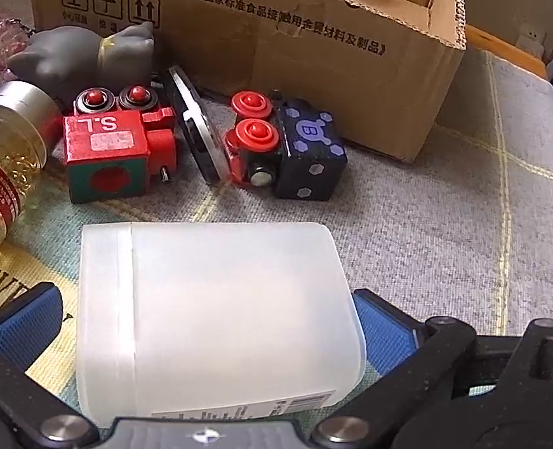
Q1. What depth does the camera see the frosted white container located at <215, 317> at?
A. 0.585 metres B. 0.267 metres C. 0.055 metres D. 0.122 metres
A1. D

Q2. Looking at this photo, what's the depth of the cardboard box located at <348, 44>?
A. 0.441 metres B. 0.916 metres C. 0.213 metres D. 0.102 metres
A2. C

Q3. What's the depth to the spot at pixel <446, 355>?
A. 0.217 metres B. 0.134 metres C. 0.351 metres D. 0.083 metres
A3. D

Q4. What's the depth to the spot at pixel <157, 40>?
A. 0.155 metres B. 0.240 metres
A4. B

Q5. I need the depth offset of the spot at pixel <136, 95> relative to the spot at pixel <258, 253>, please.
A. 0.066 metres B. 0.102 metres
A5. A

